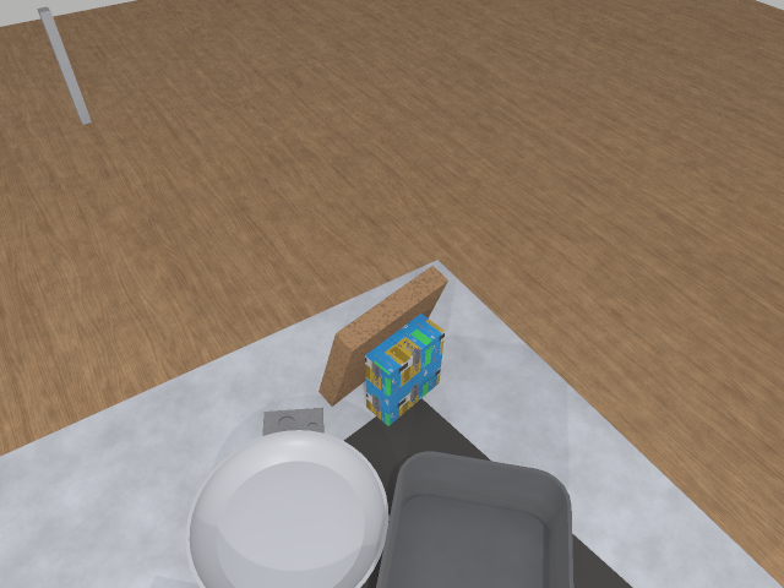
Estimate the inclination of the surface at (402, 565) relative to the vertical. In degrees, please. 90
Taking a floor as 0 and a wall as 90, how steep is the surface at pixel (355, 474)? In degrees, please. 40
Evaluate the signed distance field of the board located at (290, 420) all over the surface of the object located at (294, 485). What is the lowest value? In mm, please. 16
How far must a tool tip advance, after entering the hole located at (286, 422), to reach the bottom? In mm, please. 5
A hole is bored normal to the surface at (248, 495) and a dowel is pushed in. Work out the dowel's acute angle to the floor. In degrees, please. 90
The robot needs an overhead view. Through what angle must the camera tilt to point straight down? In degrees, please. 45
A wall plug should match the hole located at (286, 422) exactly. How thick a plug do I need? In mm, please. 23
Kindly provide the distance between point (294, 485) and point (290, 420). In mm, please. 101
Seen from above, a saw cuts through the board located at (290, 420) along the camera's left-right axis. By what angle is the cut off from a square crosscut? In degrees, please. 84
